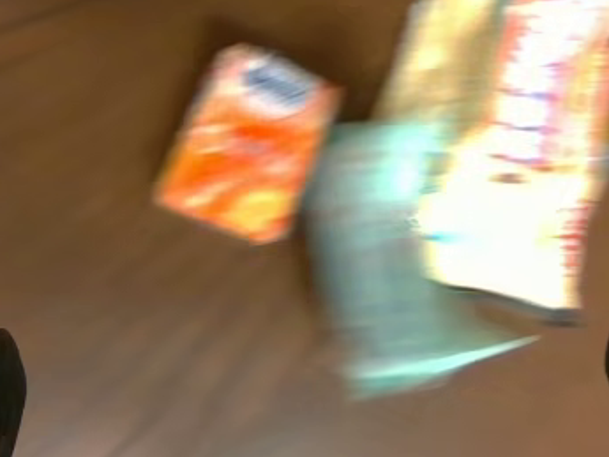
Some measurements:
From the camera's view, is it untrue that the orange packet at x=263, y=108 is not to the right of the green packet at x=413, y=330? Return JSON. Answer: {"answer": "no"}
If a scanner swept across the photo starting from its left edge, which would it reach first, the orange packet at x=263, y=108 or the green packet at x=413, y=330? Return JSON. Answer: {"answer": "the orange packet"}
